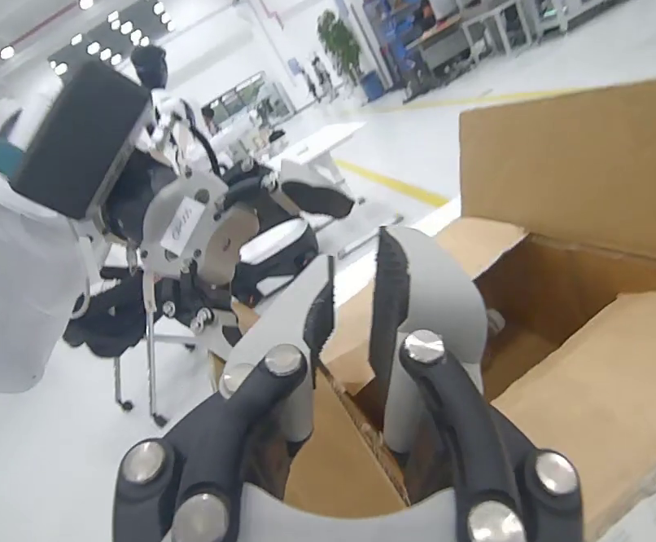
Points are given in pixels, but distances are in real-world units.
Quick check: how far is point (5, 200) from point (433, 401)? Answer: 360 millimeters
Could you estimate how far point (249, 464) is from the camera? Answer: 74 millimeters
Find the real distance, not the image one, between point (164, 517) and point (137, 281). Answer: 2059 millimeters
From where the camera is, is point (164, 517) the more distant one compared to point (5, 200)? Write 1 for yes and 0 for no. Answer: 0
What is the distance between the camera and point (529, 230)? Answer: 357 millimeters
How far back from the lens is point (150, 477)? Answer: 70 millimeters
Is point (137, 281) less than 800 millimeters from the camera? Write 1 for yes and 0 for no. Answer: 0
If I'm looking through this camera, how far away is point (433, 401)? Answer: 79 millimeters
